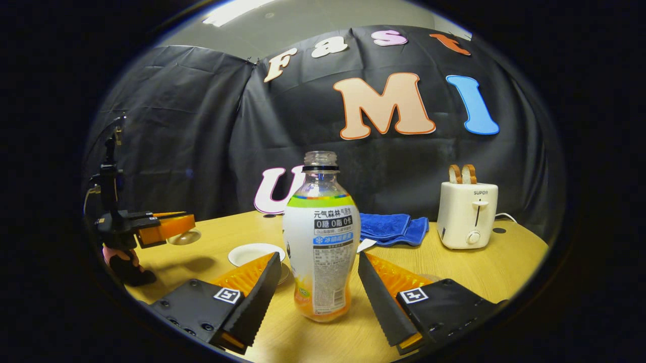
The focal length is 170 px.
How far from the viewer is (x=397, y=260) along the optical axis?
11.74 inches

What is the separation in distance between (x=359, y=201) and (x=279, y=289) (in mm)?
547

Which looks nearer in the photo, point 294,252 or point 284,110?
point 294,252

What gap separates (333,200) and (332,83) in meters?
0.802

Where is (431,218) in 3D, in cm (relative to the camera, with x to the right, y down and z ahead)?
(43.4, 15.2, 54.0)

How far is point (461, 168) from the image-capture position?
44.8 centimetres

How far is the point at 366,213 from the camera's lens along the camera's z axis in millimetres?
697

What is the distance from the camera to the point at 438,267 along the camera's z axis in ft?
0.744

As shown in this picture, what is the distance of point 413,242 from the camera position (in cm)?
35.1

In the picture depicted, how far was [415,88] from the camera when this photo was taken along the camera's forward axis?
0.479 meters

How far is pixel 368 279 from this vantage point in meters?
0.108

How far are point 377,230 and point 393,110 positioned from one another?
0.528m

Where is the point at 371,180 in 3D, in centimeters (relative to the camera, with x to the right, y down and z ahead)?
(20.0, -2.5, 66.1)

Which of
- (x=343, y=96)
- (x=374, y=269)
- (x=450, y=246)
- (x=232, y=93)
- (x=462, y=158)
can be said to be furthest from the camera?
(x=232, y=93)

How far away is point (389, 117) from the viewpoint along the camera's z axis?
22.42 inches

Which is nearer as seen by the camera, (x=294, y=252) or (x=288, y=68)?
(x=294, y=252)

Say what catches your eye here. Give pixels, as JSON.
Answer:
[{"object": "smooth white toaster", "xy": [467, 214]}]

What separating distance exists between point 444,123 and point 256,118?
107.2 cm
